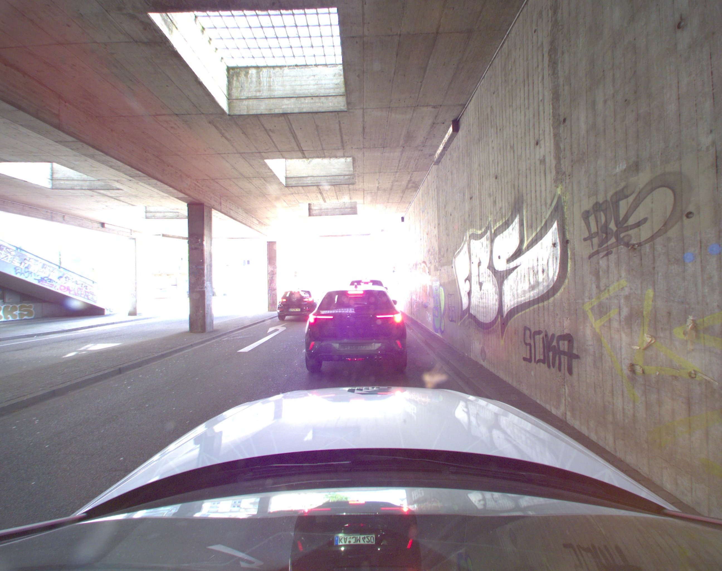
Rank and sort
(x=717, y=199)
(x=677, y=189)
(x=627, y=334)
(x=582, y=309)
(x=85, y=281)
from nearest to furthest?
1. (x=717, y=199)
2. (x=677, y=189)
3. (x=627, y=334)
4. (x=582, y=309)
5. (x=85, y=281)

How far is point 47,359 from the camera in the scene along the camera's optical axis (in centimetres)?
599

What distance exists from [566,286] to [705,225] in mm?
1184

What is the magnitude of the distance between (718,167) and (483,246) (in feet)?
9.98

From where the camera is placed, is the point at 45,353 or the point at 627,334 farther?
the point at 45,353

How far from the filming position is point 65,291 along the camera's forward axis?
13555mm

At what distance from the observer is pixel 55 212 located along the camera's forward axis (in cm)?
1159

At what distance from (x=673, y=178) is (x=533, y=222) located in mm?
1457

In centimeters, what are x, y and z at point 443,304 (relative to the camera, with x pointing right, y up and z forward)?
(202, -51, 701)

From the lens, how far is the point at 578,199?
2.57 meters

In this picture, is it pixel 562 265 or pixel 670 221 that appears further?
pixel 562 265

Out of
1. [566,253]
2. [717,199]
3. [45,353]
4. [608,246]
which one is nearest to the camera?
[717,199]

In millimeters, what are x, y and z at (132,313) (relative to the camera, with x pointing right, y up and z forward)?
(-13437, -1676, 15553)

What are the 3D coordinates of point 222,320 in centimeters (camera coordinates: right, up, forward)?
(-662, -166, 1244)

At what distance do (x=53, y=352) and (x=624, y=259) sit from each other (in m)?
11.1

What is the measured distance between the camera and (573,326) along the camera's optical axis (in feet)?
8.72

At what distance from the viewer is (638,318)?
2033mm

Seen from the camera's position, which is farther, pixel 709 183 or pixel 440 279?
pixel 440 279

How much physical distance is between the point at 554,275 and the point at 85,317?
21009mm

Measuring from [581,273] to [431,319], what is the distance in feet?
19.6

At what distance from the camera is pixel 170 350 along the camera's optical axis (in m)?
6.23

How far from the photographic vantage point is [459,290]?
581cm

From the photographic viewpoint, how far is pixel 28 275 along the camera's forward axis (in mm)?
12037
